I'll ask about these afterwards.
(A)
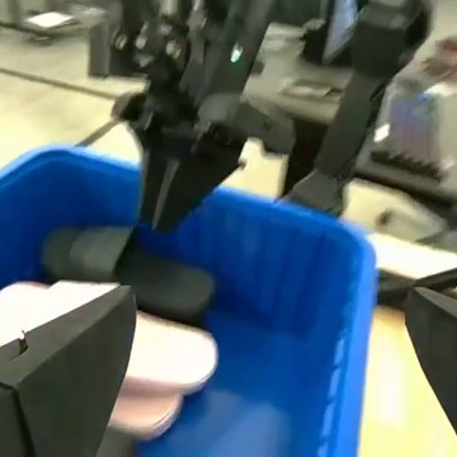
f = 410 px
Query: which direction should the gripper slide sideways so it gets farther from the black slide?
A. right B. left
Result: A
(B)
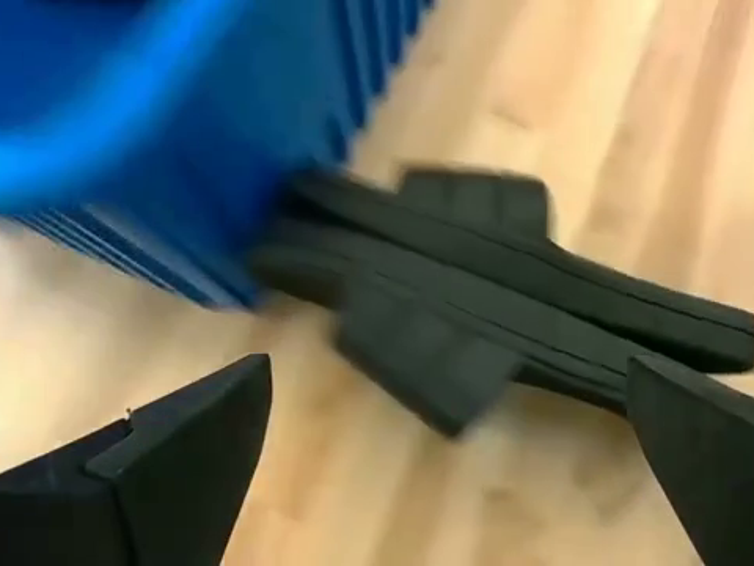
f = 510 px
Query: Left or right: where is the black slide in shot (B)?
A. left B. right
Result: B
